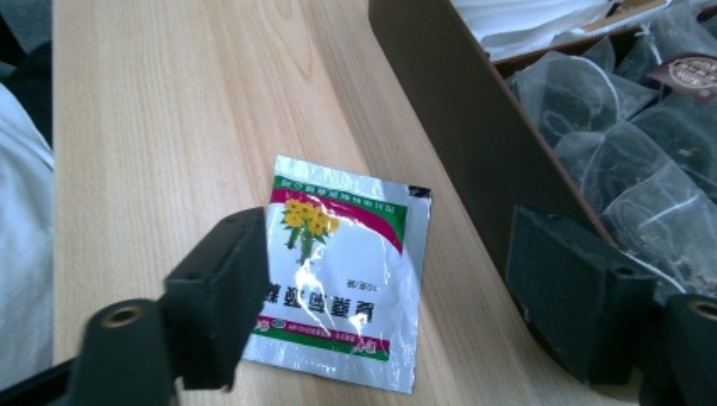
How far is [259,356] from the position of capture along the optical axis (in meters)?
0.13

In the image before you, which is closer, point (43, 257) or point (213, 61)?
point (43, 257)

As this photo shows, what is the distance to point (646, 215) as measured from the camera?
10.9 centimetres

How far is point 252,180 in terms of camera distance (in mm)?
166

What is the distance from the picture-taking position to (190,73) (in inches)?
7.53

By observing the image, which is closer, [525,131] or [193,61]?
[525,131]

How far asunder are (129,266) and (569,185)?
0.16 meters

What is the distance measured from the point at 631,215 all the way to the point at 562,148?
2.8cm

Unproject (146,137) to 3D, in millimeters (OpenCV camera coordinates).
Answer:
(-100, -31, 174)

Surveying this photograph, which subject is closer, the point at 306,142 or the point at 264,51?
the point at 306,142

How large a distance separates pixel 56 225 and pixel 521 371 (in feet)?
0.64

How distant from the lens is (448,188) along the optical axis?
169 mm

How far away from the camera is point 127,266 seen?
148mm

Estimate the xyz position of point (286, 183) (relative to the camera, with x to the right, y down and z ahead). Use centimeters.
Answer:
(-3.1, -0.8, 15.9)

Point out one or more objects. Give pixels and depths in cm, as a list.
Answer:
- silver sachet (339, 271): 14.7 cm

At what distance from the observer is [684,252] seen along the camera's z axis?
104 mm

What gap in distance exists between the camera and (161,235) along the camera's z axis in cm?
15.4

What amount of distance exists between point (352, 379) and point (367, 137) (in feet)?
0.35
